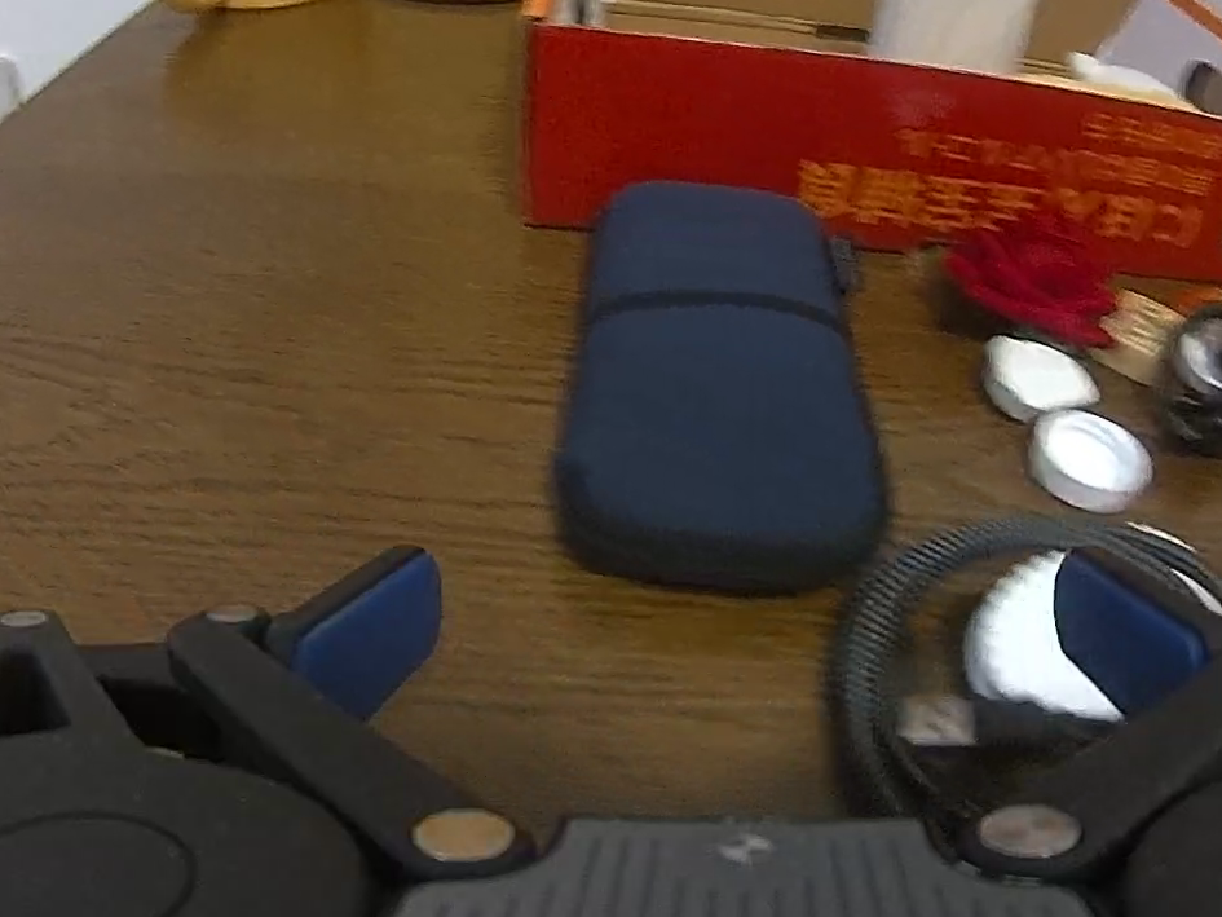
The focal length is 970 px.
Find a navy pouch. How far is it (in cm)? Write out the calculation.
Position in the image: (711, 384)
Opposite edges: (569, 376), (867, 402)
Size in pixels = √((867 − 569)² + (402 − 376)²) = 299 px
Real size ≈ 7.0 cm
Depth = focal length × real size ÷ size in pixels = 970 × 7.0 ÷ 299 = 22.7 cm
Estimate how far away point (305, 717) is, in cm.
7.3
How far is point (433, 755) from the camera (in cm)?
16.0
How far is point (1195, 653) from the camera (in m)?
0.10
